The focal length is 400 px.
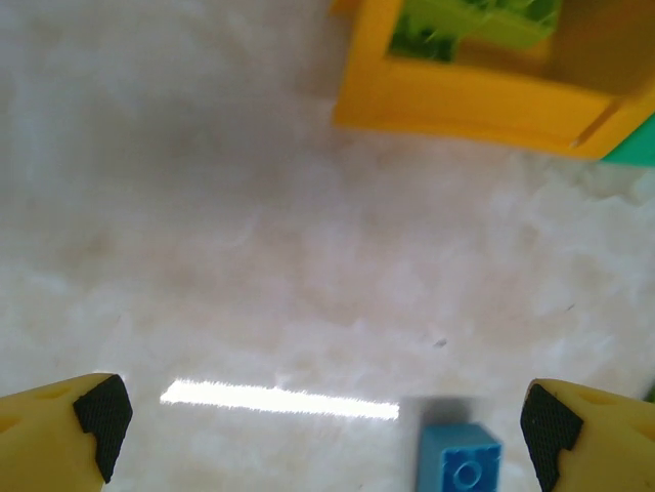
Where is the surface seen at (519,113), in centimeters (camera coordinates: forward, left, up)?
(15.3, -7.6, 5.2)

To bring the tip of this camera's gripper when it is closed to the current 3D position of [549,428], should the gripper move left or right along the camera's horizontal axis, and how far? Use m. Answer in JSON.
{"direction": "right", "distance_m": 0.047}

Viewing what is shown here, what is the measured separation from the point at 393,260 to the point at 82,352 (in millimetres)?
140

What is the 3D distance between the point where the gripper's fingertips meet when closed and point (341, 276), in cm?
9.4

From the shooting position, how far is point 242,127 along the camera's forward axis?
169 mm

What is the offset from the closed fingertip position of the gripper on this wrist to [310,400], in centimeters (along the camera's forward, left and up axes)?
(9.5, 0.6, -3.6)

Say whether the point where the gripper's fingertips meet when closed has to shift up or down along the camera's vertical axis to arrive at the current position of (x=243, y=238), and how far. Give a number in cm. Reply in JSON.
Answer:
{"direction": "up", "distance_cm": 3.9}

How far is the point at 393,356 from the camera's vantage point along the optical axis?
0.195m

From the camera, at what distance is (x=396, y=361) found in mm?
195

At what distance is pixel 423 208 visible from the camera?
0.623ft

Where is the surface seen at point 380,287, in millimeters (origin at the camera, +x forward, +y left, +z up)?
(190, -28, -18)

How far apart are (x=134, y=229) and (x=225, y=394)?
82 mm

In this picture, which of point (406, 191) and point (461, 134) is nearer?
point (461, 134)

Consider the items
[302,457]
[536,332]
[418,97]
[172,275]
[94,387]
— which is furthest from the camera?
[536,332]

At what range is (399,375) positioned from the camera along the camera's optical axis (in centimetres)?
19.7

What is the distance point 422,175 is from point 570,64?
8.2 cm

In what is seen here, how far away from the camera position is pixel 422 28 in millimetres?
164

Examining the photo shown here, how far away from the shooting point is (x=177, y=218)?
167 mm

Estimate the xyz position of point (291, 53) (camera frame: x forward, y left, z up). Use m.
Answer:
(0.170, 0.013, 0.083)

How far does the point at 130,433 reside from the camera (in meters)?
0.172

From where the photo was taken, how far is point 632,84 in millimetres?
149

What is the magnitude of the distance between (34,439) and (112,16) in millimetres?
154

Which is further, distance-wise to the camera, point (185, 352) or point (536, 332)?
point (536, 332)

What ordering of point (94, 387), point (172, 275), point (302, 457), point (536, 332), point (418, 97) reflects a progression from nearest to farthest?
point (94, 387), point (418, 97), point (172, 275), point (302, 457), point (536, 332)

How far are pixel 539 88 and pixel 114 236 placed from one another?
17.3 cm
